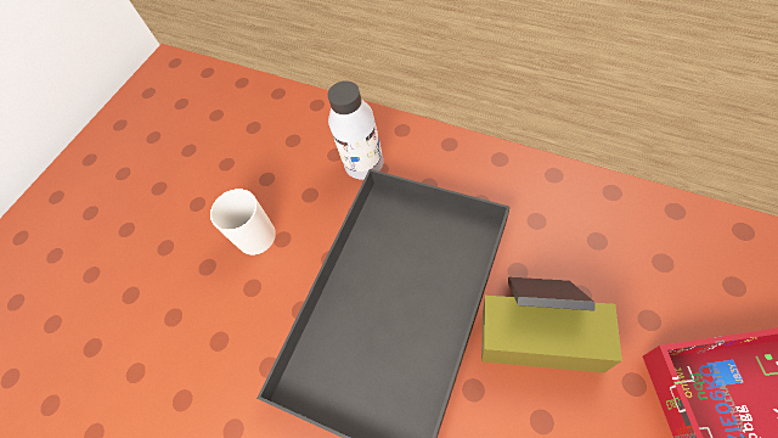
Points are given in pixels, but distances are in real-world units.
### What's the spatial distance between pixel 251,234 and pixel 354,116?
0.151 meters.

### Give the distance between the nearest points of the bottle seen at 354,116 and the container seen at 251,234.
0.098 meters.

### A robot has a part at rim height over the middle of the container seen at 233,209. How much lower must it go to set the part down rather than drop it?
0.054 meters.

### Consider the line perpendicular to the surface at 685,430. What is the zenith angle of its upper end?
90 deg.

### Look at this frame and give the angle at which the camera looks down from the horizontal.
60 deg.

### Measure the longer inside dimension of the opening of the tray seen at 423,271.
0.239 meters.

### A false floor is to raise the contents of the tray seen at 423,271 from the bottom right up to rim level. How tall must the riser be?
0.024 meters.

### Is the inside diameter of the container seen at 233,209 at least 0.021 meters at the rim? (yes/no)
Yes.

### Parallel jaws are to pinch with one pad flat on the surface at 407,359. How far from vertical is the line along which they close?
0 deg.

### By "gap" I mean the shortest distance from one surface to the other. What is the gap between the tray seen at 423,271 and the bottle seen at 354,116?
0.007 meters.

